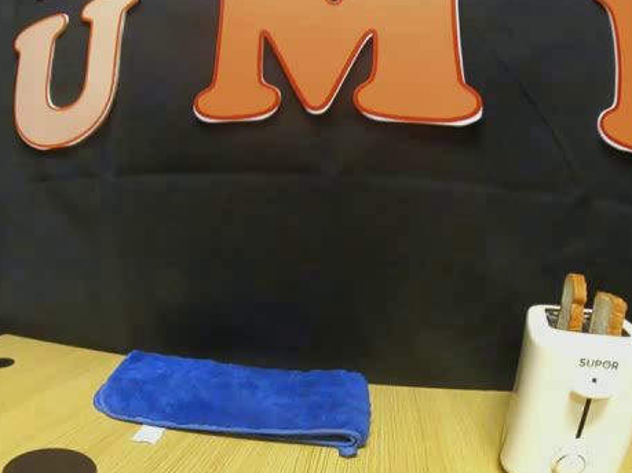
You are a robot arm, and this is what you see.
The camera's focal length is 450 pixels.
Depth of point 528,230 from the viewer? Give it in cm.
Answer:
49.2
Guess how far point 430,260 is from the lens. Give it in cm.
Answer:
52.7
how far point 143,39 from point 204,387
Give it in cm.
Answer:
58.0
